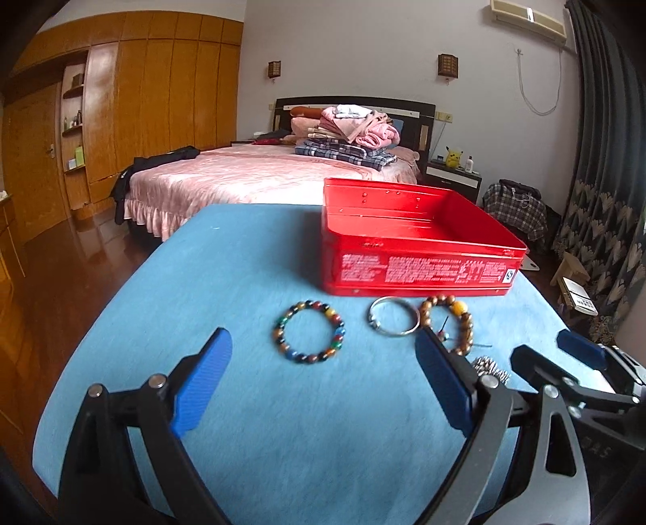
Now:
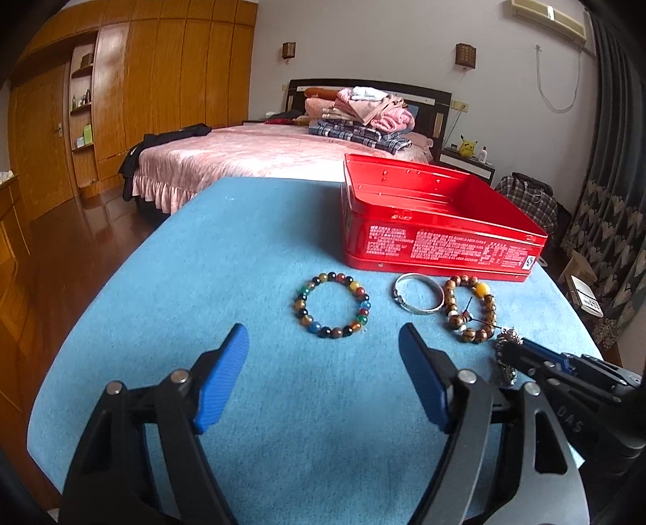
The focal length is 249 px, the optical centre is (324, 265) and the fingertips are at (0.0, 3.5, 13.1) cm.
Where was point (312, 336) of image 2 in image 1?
[289, 363]
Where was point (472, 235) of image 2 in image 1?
[446, 255]
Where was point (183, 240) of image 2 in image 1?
[170, 272]
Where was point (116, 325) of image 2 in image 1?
[111, 355]
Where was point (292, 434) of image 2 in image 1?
[270, 452]
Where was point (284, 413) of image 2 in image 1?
[263, 433]
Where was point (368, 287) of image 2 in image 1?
[344, 313]
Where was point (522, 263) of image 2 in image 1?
[501, 277]
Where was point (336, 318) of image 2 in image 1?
[312, 345]
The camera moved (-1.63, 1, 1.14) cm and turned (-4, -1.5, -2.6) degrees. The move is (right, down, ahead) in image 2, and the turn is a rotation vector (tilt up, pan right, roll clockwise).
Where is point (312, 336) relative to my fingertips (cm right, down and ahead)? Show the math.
Match in image 1: (289, 363)
Lens distortion: too large to triangulate
Depth ≈ 17.0 cm
Right of the camera ≈ -0.8 cm
Down from the camera ≈ 5.0 cm
From the fingertips = (right, down, depth) - fingertips = (-0.8, 5.0, 17.0) - (0.0, 3.5, 13.1) = (-0.8, 1.5, 3.9) cm
Would closing now pinch that exact spot? no
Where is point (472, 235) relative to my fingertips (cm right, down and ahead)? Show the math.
Match in image 1: (446, 255)
Lens distortion: too large to triangulate
Depth ≈ 20.9 cm
Right of the camera ≈ 14.4 cm
Down from the camera ≈ -3.0 cm
From the fingertips = (right, down, depth) - fingertips = (14.4, -3.0, 20.9) - (0.0, 3.5, 13.1) = (14.4, -6.5, 7.8) cm
Would closing now pinch that exact spot? no
